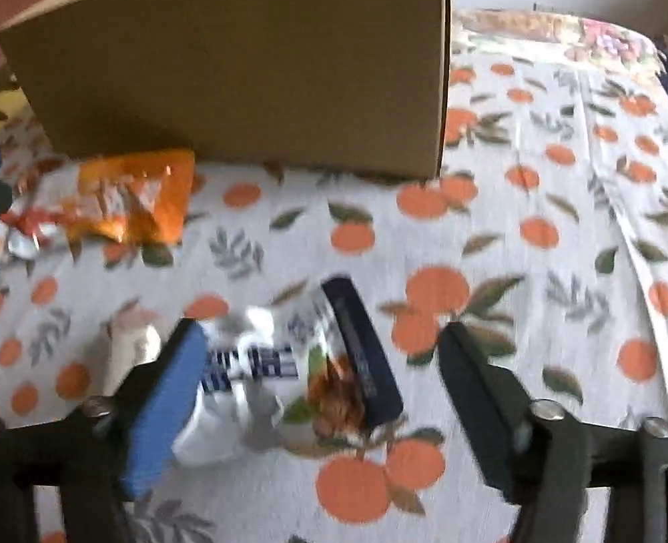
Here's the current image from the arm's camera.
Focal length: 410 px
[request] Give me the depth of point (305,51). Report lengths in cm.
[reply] That's 16.3 cm.
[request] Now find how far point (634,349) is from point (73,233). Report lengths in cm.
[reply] About 29.1 cm apart.
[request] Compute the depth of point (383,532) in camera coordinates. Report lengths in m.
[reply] About 0.117 m.
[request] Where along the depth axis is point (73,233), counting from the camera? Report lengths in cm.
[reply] 20.3 cm, roughly.
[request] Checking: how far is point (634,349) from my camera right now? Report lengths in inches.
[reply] It's 5.5 in away.
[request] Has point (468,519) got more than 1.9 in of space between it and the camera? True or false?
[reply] True.
